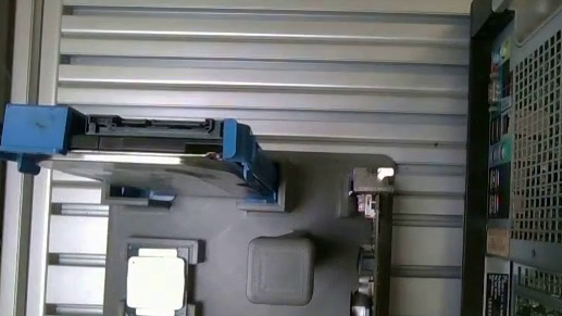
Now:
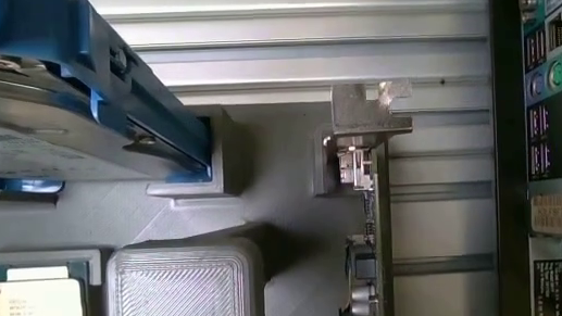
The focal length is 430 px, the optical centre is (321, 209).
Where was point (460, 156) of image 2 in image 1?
[444, 197]
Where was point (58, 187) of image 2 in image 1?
[172, 197]
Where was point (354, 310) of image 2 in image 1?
[360, 289]
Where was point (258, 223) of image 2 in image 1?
[302, 232]
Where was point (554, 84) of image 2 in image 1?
[504, 156]
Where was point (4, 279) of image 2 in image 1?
[137, 255]
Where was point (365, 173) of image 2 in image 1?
[372, 208]
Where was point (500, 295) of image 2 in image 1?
[463, 295]
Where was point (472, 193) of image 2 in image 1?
[450, 223]
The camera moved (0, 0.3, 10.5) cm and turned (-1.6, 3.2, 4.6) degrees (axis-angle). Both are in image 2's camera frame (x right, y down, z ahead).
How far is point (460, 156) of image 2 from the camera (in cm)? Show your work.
In image 1: (444, 197)
Lens distortion: small
Without the rotation = (444, 197) rotated by (1.6, -3.2, -4.6) degrees = (417, 176)
Disparity in x = 417 - 460 = -43 px
Pixels from centre = 417 - 321 = 96 px
Depth = (focal length * move right - pixels from centre * move ahead) / disparity = (430 * 0 - 96 * 10.5) / (-43) = (0 - 1008) / (-43) = -1008 / (-43) = 23.4 cm
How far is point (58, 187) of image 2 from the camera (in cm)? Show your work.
In image 1: (172, 197)
Lens distortion: small
Without the rotation = (172, 197) rotated by (1.6, -3.2, -4.6) degrees = (143, 198)
Disparity in x = 143 - 58 = 85 px
Pixels from centre = 143 - 321 = -178 px
Depth = (focal length * move right - pixels from centre * move ahead) / disparity = (430 * 0 - (-178) * 10.5) / 85 = (0 - (-1869)) / 85 = 1869 / 85 = 22.0 cm
